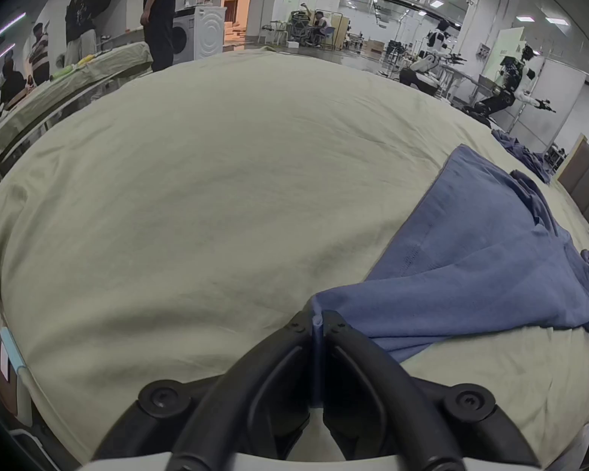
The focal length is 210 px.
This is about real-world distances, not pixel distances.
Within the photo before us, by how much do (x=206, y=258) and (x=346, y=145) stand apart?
0.610 feet

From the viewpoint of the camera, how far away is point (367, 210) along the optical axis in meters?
0.16

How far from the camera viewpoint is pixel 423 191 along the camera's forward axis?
187 mm

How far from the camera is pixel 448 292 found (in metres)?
0.11

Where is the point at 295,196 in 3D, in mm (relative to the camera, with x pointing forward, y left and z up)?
(158, -1, 29)

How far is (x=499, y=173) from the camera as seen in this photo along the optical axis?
247mm

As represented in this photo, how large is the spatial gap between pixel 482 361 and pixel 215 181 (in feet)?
0.77

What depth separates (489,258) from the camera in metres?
0.13

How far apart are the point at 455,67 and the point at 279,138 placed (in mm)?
4224

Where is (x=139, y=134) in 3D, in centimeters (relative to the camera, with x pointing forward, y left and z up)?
(19.7, 19.0, 11.5)

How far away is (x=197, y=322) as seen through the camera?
0.316 feet

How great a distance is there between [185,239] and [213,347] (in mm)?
67

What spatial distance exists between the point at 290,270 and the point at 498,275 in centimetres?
16.8

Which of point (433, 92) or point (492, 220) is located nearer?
point (492, 220)

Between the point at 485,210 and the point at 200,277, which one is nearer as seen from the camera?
the point at 200,277

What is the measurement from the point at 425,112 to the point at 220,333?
1.988ft

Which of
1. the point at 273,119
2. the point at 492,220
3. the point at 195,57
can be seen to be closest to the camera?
the point at 492,220

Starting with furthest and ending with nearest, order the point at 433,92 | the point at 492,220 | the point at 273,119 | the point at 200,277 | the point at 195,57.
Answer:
the point at 433,92 > the point at 195,57 > the point at 273,119 > the point at 492,220 > the point at 200,277

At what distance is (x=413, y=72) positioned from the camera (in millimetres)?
2551

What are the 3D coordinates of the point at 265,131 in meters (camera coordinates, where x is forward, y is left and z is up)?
(0.218, 0.034, 0.114)

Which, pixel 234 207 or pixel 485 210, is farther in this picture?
pixel 485 210

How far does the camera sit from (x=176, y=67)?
0.46m

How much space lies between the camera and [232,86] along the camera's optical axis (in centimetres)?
32.0
